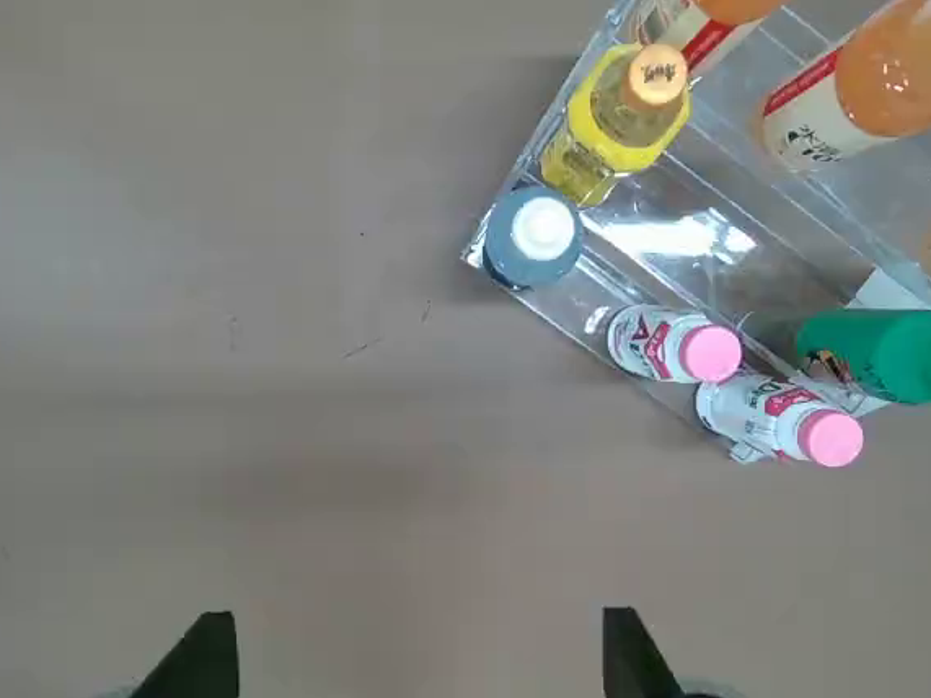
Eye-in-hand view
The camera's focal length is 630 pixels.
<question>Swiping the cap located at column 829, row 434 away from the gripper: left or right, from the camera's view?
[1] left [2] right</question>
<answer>[2]</answer>
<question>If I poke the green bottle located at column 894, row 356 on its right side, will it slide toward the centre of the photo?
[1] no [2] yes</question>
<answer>[2]</answer>
